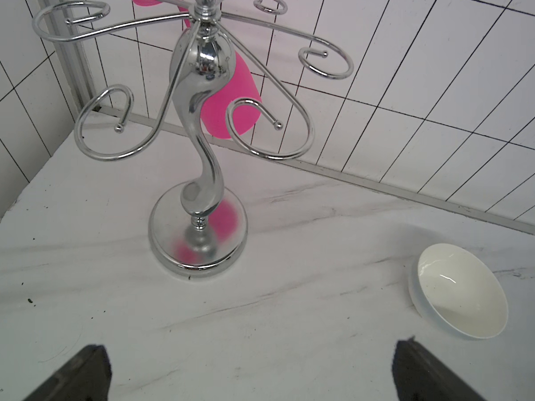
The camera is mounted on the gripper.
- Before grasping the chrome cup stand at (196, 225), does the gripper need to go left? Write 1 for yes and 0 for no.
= 1
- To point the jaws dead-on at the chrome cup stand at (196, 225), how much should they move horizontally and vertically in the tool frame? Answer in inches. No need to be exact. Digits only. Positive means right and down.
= (-2, 6)
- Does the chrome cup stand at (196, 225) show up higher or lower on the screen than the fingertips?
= higher
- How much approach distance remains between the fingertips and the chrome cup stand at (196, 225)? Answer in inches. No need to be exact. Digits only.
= 12
